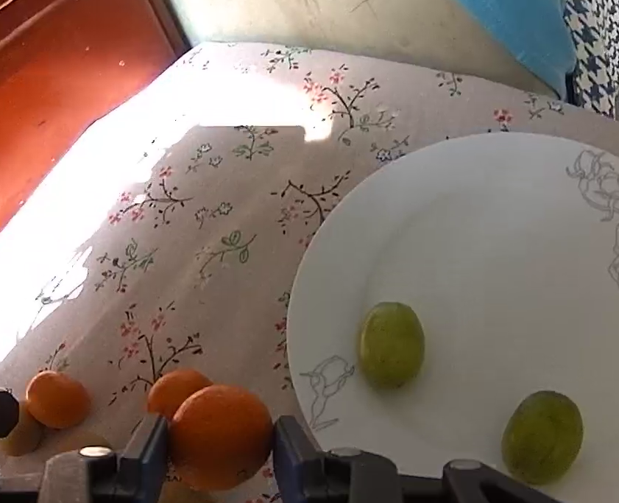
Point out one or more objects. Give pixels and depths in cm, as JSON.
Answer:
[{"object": "white plate", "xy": [521, 216], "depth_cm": 25.8}]

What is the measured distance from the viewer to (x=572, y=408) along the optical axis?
17.4 cm

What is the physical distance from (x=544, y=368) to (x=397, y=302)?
0.073 m

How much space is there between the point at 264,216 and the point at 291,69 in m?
0.141

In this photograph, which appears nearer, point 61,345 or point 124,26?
point 61,345

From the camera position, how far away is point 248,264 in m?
0.289

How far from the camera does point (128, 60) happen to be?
0.429 meters

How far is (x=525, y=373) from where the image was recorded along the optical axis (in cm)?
21.1

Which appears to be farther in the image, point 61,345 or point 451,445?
point 61,345

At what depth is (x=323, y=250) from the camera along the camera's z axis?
0.857 ft

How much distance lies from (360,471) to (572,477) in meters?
0.131

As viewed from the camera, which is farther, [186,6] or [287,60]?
[186,6]

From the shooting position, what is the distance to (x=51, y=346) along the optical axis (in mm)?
287

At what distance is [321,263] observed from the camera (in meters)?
0.257

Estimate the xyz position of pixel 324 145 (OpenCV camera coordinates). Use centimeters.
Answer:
(1.0, -6.5, 33.1)

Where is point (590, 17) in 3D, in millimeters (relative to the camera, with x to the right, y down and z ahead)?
(218, -177, 348)

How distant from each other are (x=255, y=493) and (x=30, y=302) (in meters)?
0.202

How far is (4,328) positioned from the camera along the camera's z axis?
30.7 centimetres
